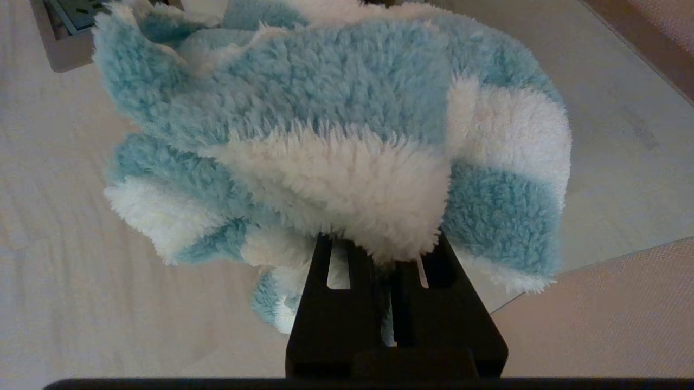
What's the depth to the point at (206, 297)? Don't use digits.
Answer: Twenty-five centimetres.
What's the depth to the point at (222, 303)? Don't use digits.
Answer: Twenty-five centimetres.
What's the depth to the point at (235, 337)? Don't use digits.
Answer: Twenty-four centimetres.
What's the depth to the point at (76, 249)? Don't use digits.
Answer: Twenty-six centimetres.
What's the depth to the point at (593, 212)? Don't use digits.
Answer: Nineteen centimetres.
